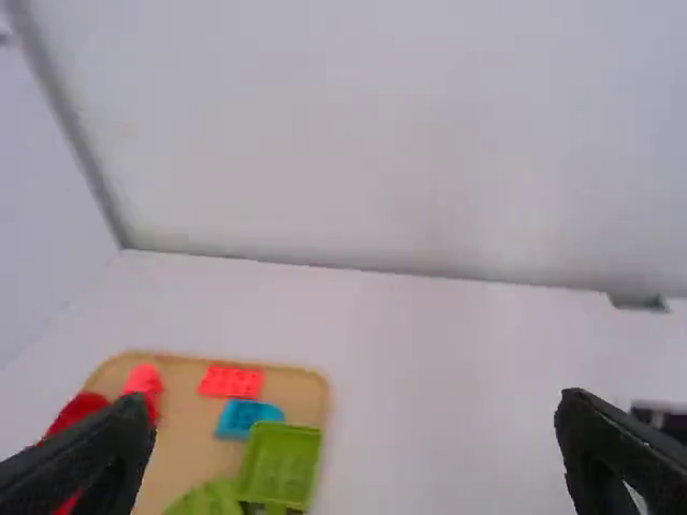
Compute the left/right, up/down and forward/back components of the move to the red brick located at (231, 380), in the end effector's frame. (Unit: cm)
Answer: Left by 13.1 cm, then down by 24.1 cm, then forward by 27.8 cm.
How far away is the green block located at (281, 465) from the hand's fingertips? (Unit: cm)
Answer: Roughly 30.7 cm.
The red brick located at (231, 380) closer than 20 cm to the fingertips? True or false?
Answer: False.
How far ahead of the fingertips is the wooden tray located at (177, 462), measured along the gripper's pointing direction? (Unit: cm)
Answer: Roughly 19.6 cm.
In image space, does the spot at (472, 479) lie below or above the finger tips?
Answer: Below.
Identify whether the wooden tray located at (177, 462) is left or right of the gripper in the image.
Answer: Left.
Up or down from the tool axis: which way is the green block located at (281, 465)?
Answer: Down.
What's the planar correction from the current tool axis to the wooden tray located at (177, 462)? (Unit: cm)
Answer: Left by 16.5 cm, then down by 26.8 cm.
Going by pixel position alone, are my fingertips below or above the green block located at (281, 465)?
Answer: Above.
